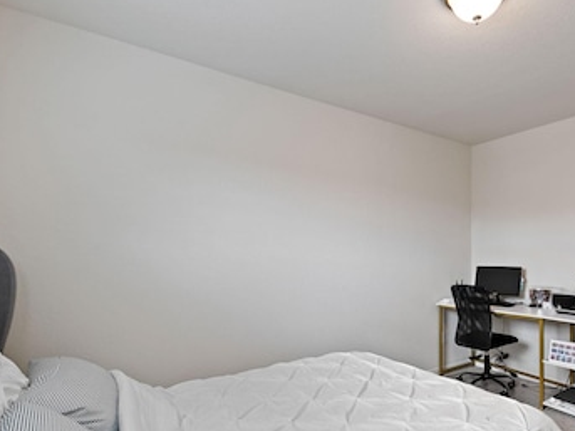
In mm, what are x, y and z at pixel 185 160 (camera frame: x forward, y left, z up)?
(2636, 612, 334)

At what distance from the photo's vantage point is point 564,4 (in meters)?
1.76

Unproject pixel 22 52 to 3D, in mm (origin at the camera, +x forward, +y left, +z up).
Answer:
(2372, 1336, 827)

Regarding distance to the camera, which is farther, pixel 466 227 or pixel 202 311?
pixel 466 227

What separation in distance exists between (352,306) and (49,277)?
2.07 m

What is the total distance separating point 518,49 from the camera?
2176 millimetres

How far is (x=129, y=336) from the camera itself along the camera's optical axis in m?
2.39

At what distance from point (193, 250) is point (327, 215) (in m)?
1.10

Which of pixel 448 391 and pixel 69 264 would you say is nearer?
pixel 448 391

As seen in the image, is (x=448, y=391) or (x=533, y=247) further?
(x=533, y=247)

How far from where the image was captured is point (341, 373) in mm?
2122

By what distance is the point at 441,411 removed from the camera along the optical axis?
1.49 metres

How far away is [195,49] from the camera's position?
2.57m

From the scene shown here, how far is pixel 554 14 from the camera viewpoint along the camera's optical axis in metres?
1.84

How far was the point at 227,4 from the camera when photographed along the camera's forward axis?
6.94 feet

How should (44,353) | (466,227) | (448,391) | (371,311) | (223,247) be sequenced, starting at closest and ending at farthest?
(448,391) < (44,353) < (223,247) < (371,311) < (466,227)

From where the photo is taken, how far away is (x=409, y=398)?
5.52ft

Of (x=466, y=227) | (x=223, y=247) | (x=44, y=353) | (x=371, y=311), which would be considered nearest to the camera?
(x=44, y=353)

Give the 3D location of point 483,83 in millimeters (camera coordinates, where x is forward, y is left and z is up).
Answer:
(2622, -1468, 966)

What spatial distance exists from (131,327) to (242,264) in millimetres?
775

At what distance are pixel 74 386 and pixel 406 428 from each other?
131 cm

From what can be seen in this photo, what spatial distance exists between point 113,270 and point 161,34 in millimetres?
1402

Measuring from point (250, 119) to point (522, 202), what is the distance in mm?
2730
